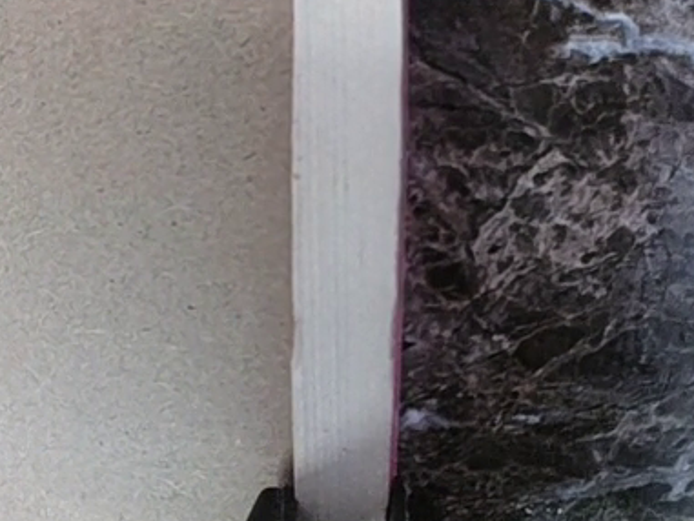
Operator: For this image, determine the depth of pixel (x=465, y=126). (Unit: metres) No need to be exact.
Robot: 0.10 metres, roughly.
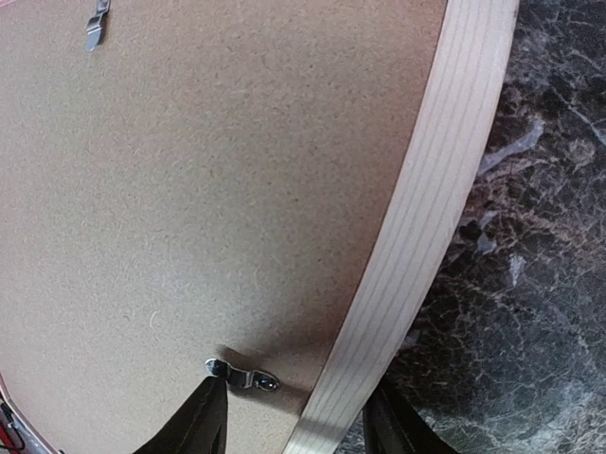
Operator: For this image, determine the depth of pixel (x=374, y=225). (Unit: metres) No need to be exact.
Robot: 0.07 metres, roughly.
